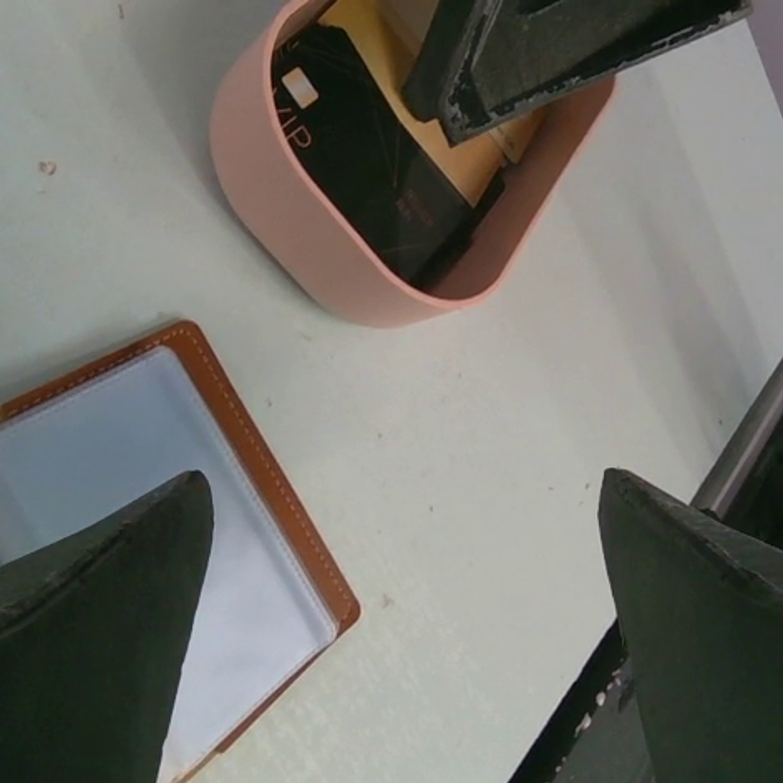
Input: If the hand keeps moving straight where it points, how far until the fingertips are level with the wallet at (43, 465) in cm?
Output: Looks like 1.3 cm.
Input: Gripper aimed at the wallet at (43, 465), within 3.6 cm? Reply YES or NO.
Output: NO.
